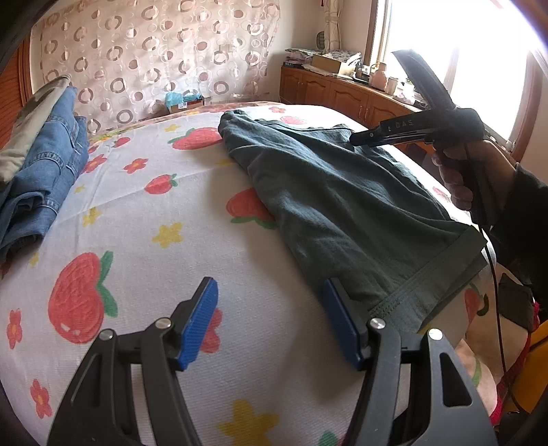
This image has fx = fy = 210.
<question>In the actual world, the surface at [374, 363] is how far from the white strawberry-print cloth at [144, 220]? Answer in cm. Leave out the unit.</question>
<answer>18.6</answer>
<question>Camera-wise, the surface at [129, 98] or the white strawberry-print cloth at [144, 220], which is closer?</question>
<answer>white strawberry-print cloth at [144, 220]</answer>
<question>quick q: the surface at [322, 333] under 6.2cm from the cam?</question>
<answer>Nope</answer>
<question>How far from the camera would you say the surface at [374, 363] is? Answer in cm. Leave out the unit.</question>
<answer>5.3</answer>
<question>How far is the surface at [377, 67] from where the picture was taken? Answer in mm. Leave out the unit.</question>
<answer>1191</answer>
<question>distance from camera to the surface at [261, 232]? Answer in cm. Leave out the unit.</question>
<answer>15.9</answer>
